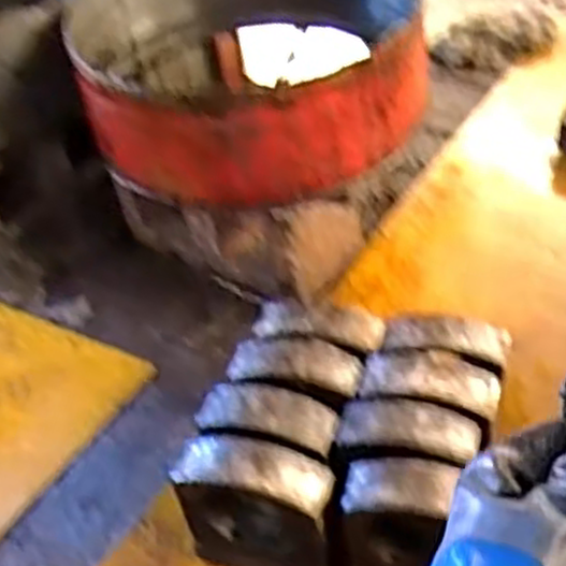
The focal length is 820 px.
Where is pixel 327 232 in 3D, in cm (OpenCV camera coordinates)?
(7.5, -8.4, 138.0)

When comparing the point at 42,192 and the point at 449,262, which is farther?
the point at 42,192

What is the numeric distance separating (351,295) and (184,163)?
0.348 meters

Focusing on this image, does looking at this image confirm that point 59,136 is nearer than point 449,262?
No

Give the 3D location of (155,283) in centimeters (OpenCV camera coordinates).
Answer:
(-21.9, 0.2, 145.6)

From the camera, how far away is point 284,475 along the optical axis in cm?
89.1

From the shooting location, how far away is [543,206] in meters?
1.494

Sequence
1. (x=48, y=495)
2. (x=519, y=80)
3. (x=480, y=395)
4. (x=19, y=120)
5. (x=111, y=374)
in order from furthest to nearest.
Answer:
(x=519, y=80) > (x=19, y=120) > (x=111, y=374) > (x=48, y=495) > (x=480, y=395)

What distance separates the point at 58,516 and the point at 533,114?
4.028 ft

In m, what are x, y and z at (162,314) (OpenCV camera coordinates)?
(-0.198, 0.053, 1.389)

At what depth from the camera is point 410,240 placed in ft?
4.746

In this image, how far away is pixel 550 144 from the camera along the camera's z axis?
63.89 inches

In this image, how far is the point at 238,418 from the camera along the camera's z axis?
3.188 ft

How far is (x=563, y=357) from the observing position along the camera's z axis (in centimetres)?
117.4

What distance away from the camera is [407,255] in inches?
55.76

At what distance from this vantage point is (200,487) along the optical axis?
95.2cm

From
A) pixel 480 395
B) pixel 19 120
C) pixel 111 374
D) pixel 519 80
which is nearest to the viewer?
pixel 480 395

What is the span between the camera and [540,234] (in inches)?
56.18

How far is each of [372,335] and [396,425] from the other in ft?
0.579

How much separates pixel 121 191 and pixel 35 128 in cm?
23.0

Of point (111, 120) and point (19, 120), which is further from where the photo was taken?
point (19, 120)

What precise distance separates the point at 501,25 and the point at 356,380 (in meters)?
1.243

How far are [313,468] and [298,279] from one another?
0.471 meters
